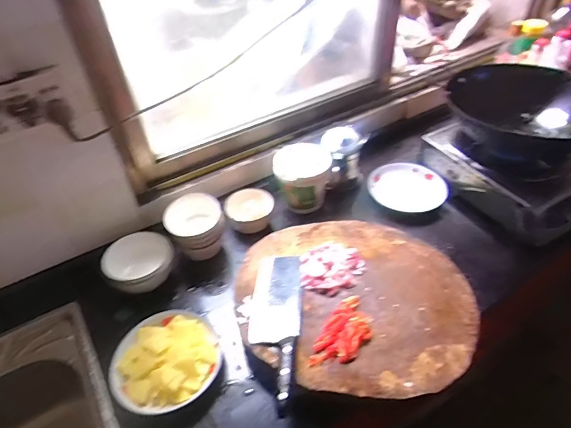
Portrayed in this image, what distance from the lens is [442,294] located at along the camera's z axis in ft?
2.390

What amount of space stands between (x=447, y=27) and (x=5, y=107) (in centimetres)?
128.2

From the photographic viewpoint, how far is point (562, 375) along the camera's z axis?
1433 millimetres

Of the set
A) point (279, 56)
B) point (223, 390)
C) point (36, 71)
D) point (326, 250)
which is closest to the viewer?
point (36, 71)

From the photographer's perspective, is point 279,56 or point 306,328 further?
point 279,56

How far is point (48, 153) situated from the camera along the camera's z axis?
0.710 meters

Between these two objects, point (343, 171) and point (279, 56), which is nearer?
point (343, 171)

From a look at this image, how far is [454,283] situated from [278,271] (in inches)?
12.89

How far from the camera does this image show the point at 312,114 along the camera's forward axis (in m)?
1.060

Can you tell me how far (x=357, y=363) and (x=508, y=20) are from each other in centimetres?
144.0

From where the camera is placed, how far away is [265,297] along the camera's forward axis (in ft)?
2.418

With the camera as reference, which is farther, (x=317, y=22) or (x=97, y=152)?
(x=317, y=22)

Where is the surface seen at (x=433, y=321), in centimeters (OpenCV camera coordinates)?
(25.2, 18.3, 68.9)

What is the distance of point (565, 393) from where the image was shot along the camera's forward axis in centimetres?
142.3

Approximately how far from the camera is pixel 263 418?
66.6 centimetres

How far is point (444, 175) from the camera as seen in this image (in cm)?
99.6

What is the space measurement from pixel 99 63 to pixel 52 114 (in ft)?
0.385

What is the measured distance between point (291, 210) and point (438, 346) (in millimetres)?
462

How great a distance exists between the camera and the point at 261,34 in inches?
46.33

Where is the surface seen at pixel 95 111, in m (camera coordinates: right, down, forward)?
(-0.330, -0.179, 0.705)

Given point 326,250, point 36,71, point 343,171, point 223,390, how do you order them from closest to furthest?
1. point 36,71
2. point 223,390
3. point 326,250
4. point 343,171

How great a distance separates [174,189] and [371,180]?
484mm

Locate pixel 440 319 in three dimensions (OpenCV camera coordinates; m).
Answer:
(0.264, 0.181, 0.689)
